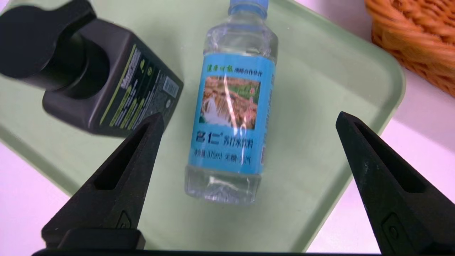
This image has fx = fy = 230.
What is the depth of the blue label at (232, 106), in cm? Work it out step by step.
Real size ≈ 8.1 cm
Edge pixels: (224, 170), (239, 55)
Apparent size = √((239 − 224)² + (170 − 55)²) = 116 px
Distance = focal length × real size ÷ apparent size = 230 × 8.1 ÷ 116 = 16.1 cm
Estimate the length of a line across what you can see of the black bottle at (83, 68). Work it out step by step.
Real size ≈ 6.2 cm
Edge pixels: (52, 114), (115, 24)
Apparent size = √((115 − 52)² + (114 − 24)²) = 110 px
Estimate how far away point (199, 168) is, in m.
0.162
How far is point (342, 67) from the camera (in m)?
0.214
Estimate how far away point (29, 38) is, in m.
0.091
